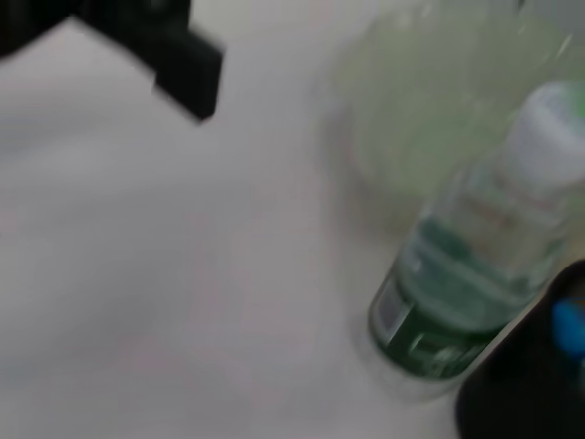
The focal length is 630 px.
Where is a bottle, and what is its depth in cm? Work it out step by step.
Position in the image: (482, 252)
Endpoints: (441, 193), (542, 287)
Size in pixels = √((542 - 441)² + (287 - 193)²) = 138 px
True size ≈ 5.8 cm
Distance from the camera = focal length × true size / size in pixels = 630 × 5.8 / 138 = 26.5 cm
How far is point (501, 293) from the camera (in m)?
0.266
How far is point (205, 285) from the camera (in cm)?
37.3
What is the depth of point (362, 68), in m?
0.427
